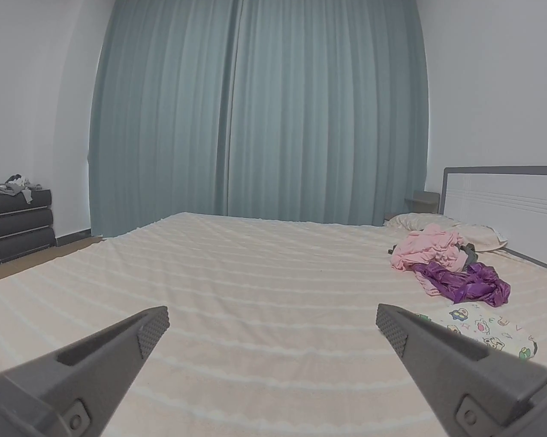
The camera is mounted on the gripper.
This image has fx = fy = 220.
If you measured straight from the surface at column 237, row 56 to the surface at column 84, row 301 with a ruler, what would you get in inches?
About 77.5 inches
Find the distance between the surface at column 77, row 86 and the camera. [inches]
About 58.8 inches
How far apart are the surface at column 410, row 190 and the surface at column 76, row 267 in real space, point to point in inches?
About 89.0 inches
what is distance of the surface at column 410, row 190 to the camera
[inches]
About 70.5 inches
Which of the surface at column 84, row 301 and the surface at column 444, row 257 is at the front, depth-wise?
The surface at column 84, row 301
Give me the range from the camera to the surface at column 76, row 267. [inches]
About 22.6 inches
Length of the straight line joining the surface at column 257, row 238 and the surface at column 77, row 86 in inches?
About 91.5 inches
